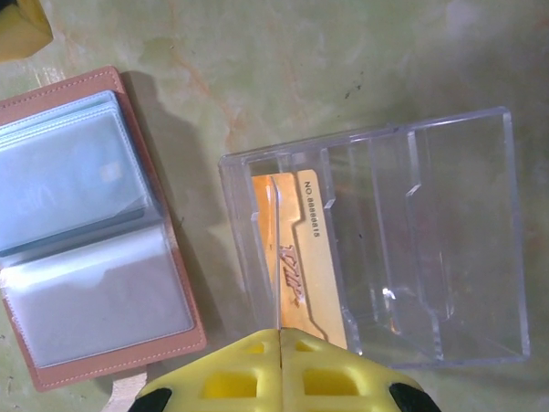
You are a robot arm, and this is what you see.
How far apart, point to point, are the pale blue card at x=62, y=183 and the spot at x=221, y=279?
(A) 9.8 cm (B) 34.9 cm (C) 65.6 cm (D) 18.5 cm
A
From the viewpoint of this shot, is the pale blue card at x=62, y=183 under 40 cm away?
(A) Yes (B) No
A
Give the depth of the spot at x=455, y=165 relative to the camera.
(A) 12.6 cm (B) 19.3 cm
B
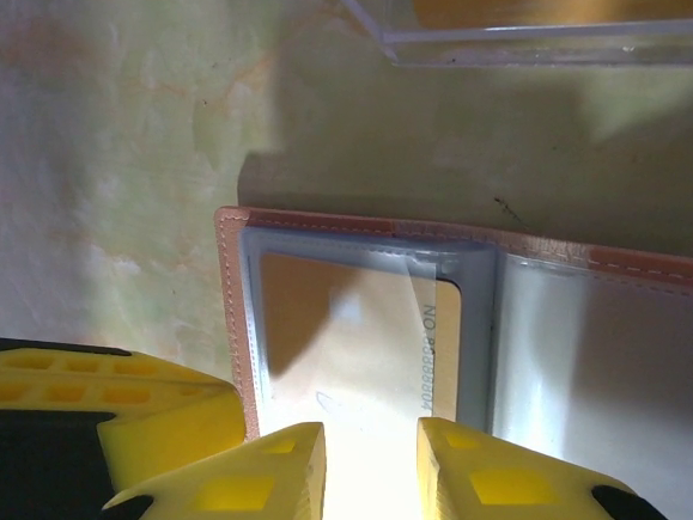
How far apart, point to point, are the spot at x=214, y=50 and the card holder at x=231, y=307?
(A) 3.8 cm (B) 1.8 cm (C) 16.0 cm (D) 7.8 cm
D
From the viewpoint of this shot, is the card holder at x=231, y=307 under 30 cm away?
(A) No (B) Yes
B
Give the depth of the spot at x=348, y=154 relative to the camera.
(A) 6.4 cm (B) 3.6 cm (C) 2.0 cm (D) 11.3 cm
D
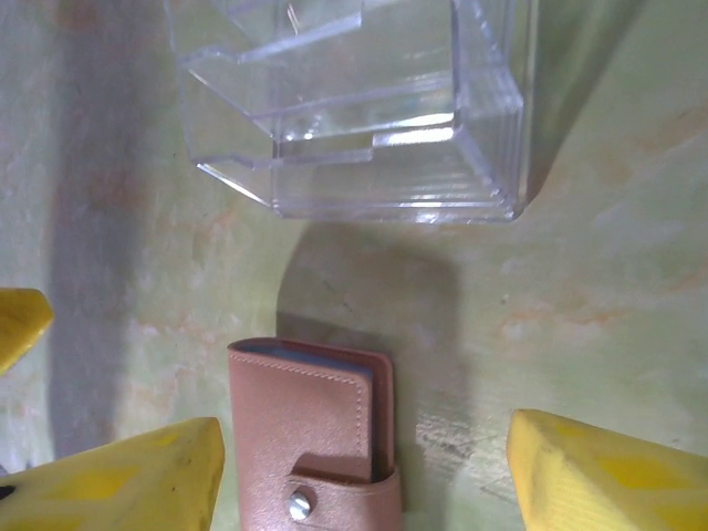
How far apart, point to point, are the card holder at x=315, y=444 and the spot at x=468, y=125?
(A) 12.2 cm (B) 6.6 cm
A
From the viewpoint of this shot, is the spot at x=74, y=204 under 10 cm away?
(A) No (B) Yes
A
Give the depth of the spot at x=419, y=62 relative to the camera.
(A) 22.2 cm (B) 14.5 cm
B
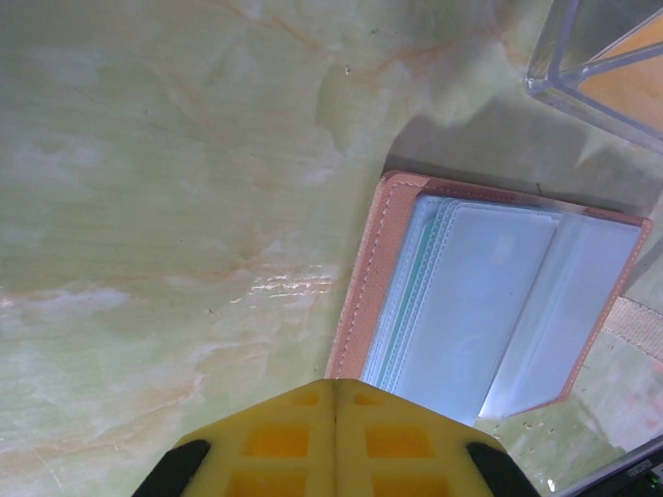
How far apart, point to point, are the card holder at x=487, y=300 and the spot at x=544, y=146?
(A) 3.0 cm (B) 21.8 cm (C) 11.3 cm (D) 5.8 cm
D
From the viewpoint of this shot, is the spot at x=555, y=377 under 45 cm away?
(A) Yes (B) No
A
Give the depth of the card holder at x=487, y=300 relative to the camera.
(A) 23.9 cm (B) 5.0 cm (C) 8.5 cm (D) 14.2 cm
D
